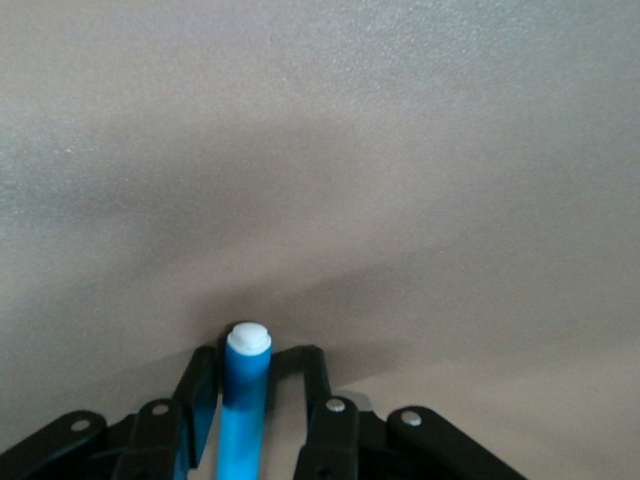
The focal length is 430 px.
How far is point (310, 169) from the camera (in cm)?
14.0
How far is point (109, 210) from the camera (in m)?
0.141
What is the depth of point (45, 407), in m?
0.157
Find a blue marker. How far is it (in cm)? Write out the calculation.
Position in the image: (243, 386)
Edge pixels: (223, 400), (264, 403)
Size in the image = sqrt((264 - 223)^2 + (403 - 400)^2) = 41 px
Physical size: about 1.4 cm
Depth = focal length * physical size / size in the image = 430 * 1.4 / 41 = 14.7 cm
